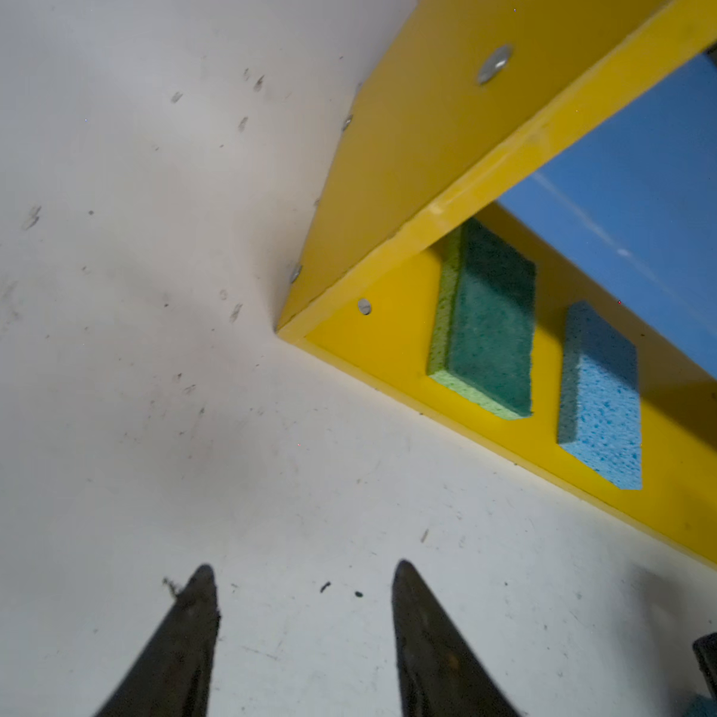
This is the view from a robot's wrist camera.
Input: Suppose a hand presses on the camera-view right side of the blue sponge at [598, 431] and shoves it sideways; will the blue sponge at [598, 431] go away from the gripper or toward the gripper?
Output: toward the gripper
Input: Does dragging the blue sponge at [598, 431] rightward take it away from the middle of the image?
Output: yes
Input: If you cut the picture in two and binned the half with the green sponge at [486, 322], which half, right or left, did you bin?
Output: right
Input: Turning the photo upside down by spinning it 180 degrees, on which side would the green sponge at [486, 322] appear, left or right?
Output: left
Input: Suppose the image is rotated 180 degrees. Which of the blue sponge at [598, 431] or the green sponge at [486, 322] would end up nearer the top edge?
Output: the blue sponge
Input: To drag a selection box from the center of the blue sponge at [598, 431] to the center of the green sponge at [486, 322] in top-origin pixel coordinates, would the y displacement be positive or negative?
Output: negative
